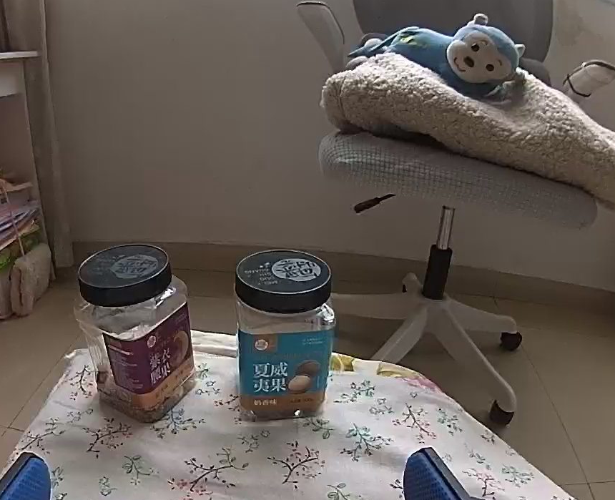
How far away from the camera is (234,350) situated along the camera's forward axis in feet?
1.771

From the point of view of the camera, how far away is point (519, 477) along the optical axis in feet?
1.390

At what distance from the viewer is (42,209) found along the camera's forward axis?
1.193 meters

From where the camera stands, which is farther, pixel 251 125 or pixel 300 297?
pixel 251 125

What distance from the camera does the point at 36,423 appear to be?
400 mm

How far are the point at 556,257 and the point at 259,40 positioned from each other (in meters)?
1.147

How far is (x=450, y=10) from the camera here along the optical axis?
95.8cm

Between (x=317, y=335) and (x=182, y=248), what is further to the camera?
(x=182, y=248)

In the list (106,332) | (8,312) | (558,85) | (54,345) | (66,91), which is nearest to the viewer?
(106,332)

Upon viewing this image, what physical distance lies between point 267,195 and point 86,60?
704mm

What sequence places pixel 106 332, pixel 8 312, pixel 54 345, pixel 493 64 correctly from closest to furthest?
1. pixel 106 332
2. pixel 493 64
3. pixel 54 345
4. pixel 8 312

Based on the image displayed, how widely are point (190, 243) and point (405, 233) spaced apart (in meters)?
0.677

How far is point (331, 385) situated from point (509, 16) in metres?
0.990

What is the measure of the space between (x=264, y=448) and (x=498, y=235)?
1.172 metres

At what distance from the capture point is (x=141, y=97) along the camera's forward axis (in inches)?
47.01

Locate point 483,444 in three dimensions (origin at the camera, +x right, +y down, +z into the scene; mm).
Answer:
(225, 223, 474)

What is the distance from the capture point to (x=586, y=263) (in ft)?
4.409

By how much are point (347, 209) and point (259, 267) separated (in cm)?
92.8

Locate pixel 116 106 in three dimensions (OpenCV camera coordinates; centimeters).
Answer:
(-54.9, -45.7, 119.8)

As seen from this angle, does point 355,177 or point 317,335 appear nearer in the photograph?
point 317,335

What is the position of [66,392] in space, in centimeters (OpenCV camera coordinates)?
(-28.7, 16.4, 45.0)

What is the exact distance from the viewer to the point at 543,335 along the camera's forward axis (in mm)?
1191

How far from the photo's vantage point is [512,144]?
0.594 m
